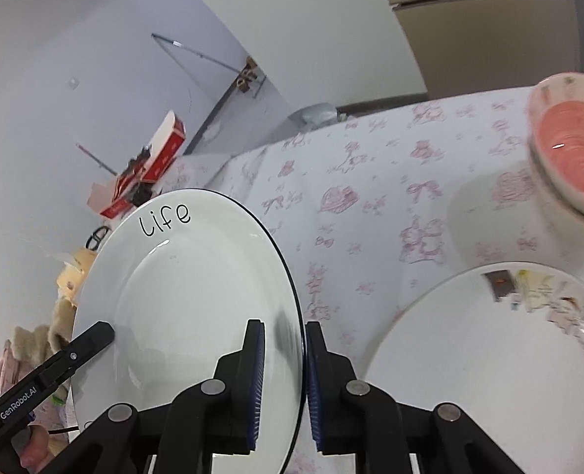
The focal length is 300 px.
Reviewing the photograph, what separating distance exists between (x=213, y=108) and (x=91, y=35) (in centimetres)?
146.1

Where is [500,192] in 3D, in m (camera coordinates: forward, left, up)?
(0.228, -0.192, 0.043)

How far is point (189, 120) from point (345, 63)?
1776 mm

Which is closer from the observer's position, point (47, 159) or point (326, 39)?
point (326, 39)

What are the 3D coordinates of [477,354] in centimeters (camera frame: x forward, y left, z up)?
(16.9, -13.0, -7.9)

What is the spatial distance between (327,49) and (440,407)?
5.291ft

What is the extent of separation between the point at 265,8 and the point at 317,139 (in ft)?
4.15

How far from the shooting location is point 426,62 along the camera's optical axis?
72.4cm

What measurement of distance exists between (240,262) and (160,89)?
9.233 feet

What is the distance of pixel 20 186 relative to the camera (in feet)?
4.85

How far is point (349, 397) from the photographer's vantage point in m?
0.07

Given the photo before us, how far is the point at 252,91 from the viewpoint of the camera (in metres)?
2.69

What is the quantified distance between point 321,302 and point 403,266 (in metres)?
0.08

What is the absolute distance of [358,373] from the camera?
0.710 ft

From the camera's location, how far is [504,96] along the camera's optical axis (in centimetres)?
27.3

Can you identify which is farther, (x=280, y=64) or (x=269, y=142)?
(x=269, y=142)

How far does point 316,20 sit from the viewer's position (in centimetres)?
117.9

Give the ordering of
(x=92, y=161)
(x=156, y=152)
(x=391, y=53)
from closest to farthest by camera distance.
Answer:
(x=156, y=152) → (x=391, y=53) → (x=92, y=161)

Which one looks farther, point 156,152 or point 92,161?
point 92,161

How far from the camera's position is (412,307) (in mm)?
191

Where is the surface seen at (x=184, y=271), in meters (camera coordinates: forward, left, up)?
(0.175, 0.065, -0.021)

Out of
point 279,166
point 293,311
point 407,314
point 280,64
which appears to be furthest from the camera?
point 280,64

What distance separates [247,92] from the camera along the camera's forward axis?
2740mm
